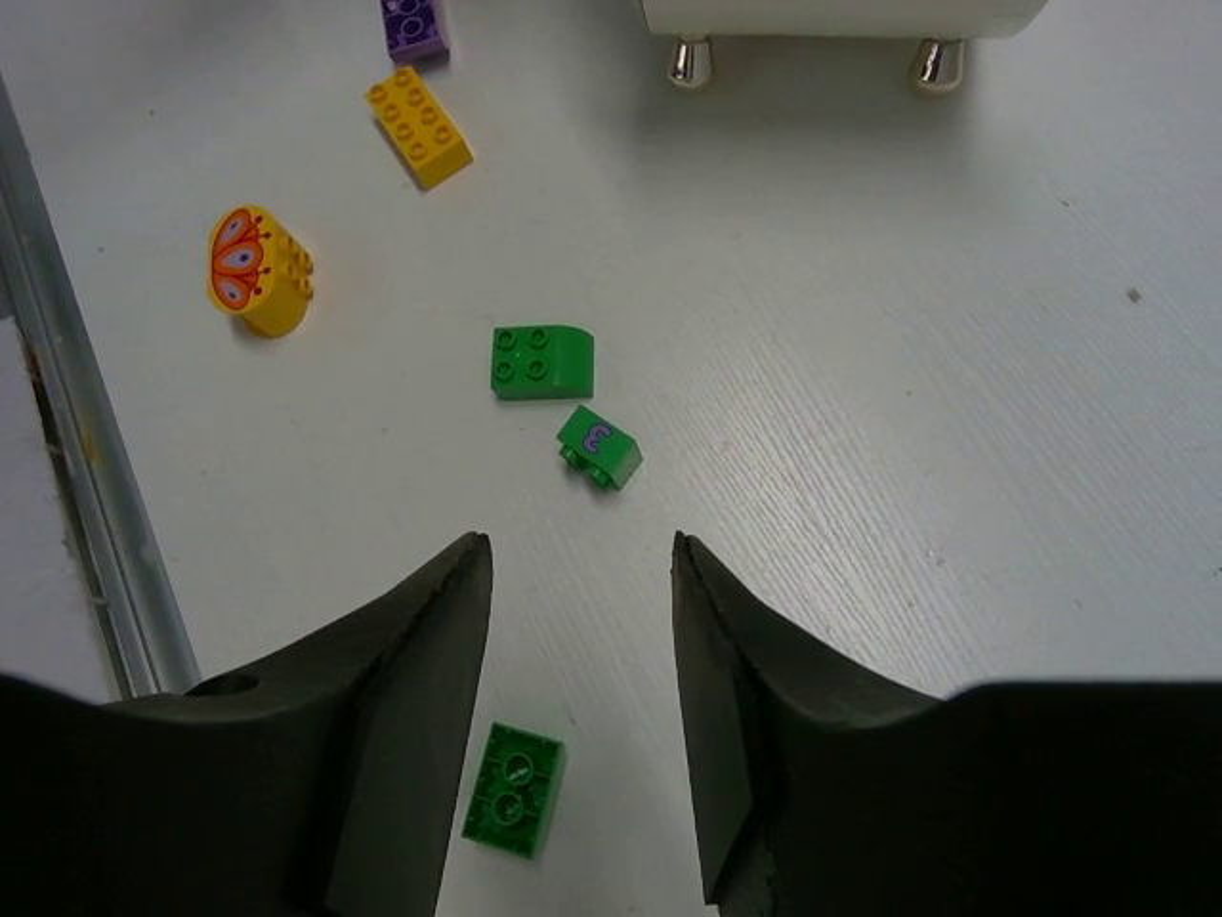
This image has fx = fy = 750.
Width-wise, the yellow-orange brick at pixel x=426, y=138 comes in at 31 mm.
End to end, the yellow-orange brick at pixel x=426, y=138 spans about 67 mm.
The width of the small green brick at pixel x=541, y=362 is 49 mm.
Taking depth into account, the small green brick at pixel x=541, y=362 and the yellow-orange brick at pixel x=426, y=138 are 151 mm apart.
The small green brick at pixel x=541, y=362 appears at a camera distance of 356 mm.
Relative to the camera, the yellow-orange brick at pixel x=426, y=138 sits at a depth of 402 mm.
